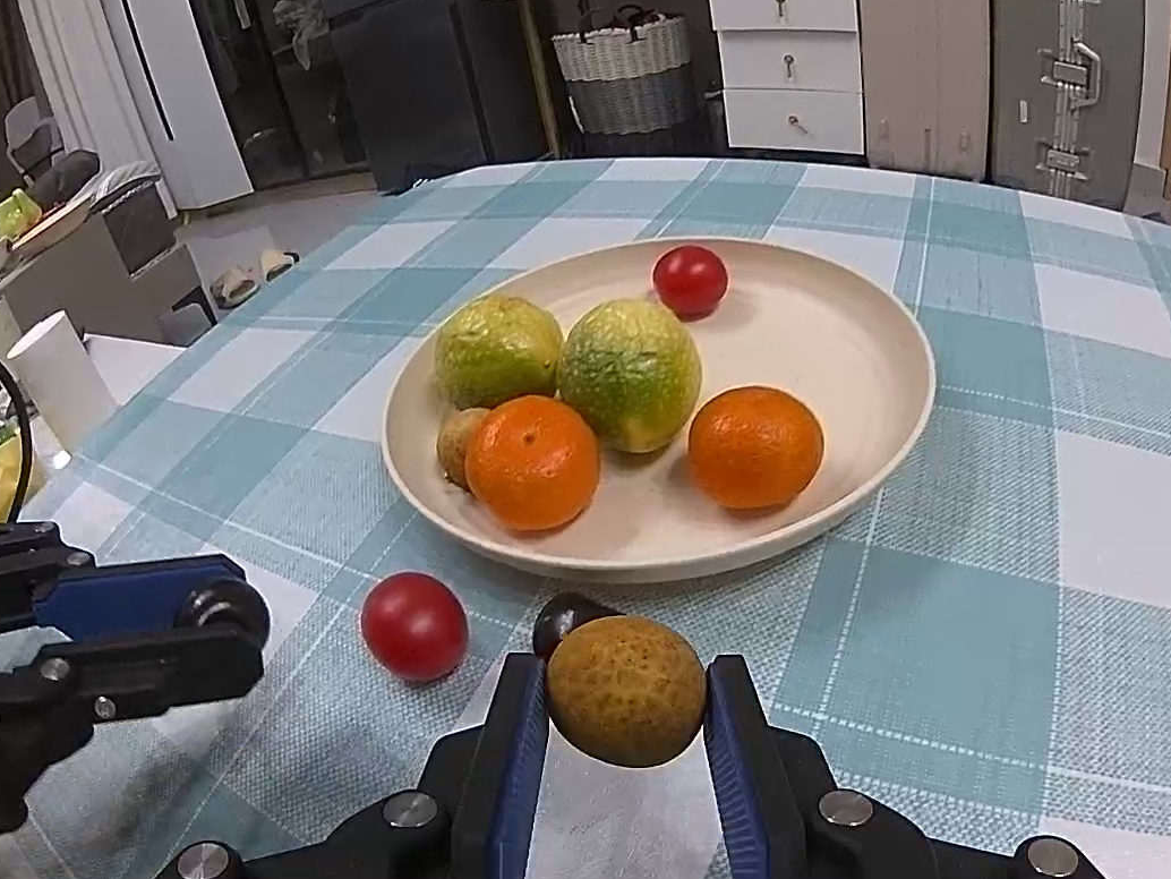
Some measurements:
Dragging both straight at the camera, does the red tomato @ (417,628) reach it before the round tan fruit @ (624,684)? No
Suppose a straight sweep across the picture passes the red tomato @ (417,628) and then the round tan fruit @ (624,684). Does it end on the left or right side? Right
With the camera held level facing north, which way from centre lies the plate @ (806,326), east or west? East
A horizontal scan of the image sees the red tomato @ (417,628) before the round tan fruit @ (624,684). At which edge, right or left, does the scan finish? Right
